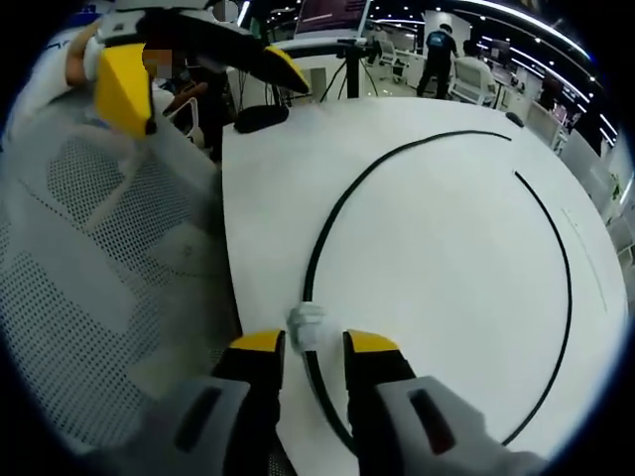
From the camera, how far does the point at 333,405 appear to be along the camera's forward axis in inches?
4.09

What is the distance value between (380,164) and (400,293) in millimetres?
163

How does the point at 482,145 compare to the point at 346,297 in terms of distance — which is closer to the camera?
the point at 346,297

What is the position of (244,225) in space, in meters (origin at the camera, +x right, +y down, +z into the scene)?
(-0.070, -0.013, 0.192)

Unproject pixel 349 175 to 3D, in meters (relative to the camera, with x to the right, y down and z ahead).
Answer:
(0.037, -0.073, 0.227)

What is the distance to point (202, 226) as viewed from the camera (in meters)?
0.201

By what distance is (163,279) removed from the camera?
135 millimetres

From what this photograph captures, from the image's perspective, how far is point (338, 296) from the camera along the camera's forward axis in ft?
0.491

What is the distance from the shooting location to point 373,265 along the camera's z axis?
16.2cm

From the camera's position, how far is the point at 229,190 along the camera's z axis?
0.734 feet

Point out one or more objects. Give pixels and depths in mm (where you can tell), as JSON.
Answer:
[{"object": "cable", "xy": [334, 212]}, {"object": "gland", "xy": [307, 325], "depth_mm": 127}]

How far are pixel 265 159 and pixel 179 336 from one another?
228mm

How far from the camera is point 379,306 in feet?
0.467

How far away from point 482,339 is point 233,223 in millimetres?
250

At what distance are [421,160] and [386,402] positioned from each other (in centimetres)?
28.0

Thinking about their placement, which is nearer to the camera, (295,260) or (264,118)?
(295,260)

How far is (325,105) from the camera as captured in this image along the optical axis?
366 mm
